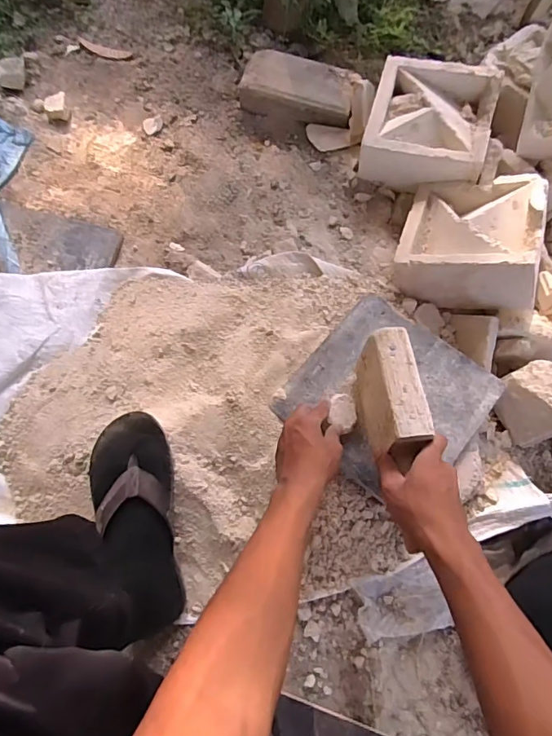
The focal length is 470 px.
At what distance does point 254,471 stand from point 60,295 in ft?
1.385

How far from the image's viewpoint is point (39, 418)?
677 millimetres

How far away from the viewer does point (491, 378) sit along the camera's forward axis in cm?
67.7

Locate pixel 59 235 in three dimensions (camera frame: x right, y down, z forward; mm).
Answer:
(-365, -221, 805)

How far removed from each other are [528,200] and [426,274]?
18.6 centimetres

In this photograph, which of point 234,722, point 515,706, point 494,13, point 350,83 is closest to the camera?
point 234,722

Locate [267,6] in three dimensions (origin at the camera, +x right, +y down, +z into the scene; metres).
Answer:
(-0.016, -0.727, 0.972)

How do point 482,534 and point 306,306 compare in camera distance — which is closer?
point 482,534

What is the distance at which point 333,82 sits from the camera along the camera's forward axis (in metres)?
0.876

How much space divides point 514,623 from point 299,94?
88.0cm

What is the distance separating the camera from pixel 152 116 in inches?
36.34

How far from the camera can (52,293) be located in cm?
75.6

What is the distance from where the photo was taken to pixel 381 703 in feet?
1.926

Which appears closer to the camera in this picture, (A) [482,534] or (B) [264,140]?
(A) [482,534]

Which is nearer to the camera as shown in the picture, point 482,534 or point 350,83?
point 482,534

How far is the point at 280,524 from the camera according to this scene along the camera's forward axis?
44.8cm

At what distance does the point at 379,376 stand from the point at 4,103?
88.9 centimetres

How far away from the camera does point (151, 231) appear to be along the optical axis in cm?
83.2

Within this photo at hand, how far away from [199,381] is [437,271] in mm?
396

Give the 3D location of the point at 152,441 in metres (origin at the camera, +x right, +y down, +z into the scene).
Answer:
(-0.154, 0.093, 0.596)

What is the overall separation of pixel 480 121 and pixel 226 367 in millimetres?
608

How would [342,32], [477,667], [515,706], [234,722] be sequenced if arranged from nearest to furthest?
[234,722]
[515,706]
[477,667]
[342,32]

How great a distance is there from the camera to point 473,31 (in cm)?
105.3
